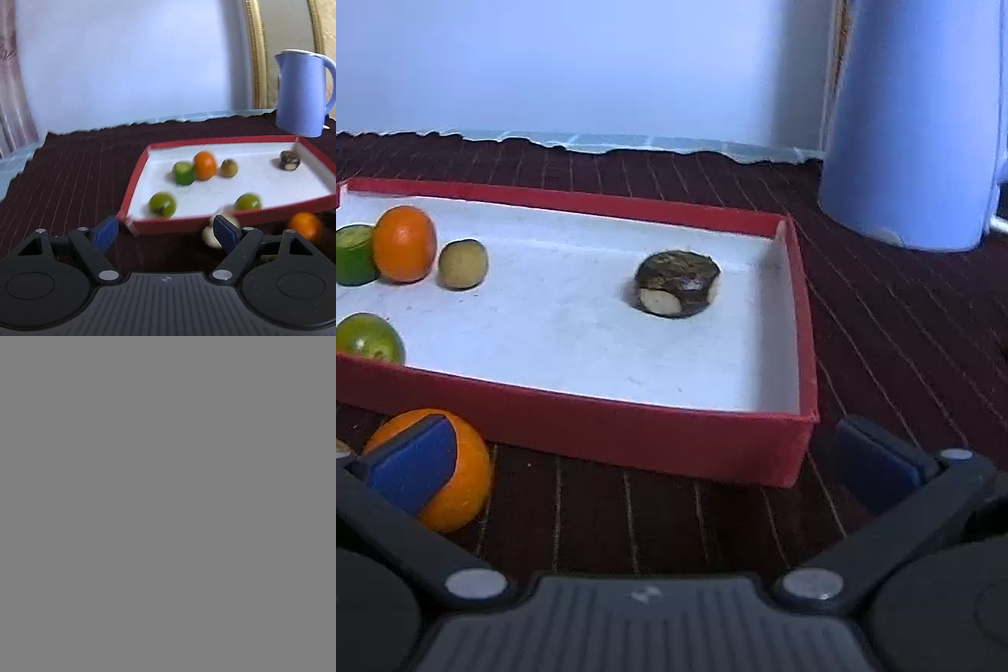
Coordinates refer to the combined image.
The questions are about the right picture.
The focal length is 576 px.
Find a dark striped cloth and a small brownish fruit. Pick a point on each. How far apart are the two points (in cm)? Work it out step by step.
Dark striped cloth: pixel (895, 330), depth ~ 29.0 cm
Small brownish fruit: pixel (463, 264), depth ~ 30.1 cm
Offset in the image plane ~ 23.7 cm
Depth offset = 30.1 - 29.0 = 1.1 cm
Distance = sqrt(offset in the image plane**2 + depth offset**2) = sqrt(23.7**2 + 1.1**2) = 23.7 cm
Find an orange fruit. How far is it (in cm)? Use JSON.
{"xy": [403, 246], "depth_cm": 29.8}
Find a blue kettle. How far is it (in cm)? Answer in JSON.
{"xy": [934, 99], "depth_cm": 37.3}
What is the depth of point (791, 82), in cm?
84.0
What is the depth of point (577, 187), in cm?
48.8
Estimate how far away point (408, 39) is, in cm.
94.1
